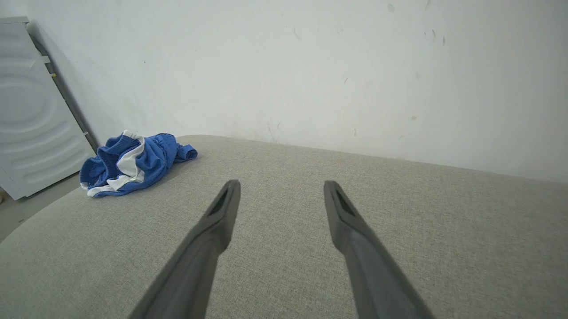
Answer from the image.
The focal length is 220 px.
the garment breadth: 9.7 centimeters.
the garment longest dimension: 18.8 centimeters.
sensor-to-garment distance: 37.0 centimeters.
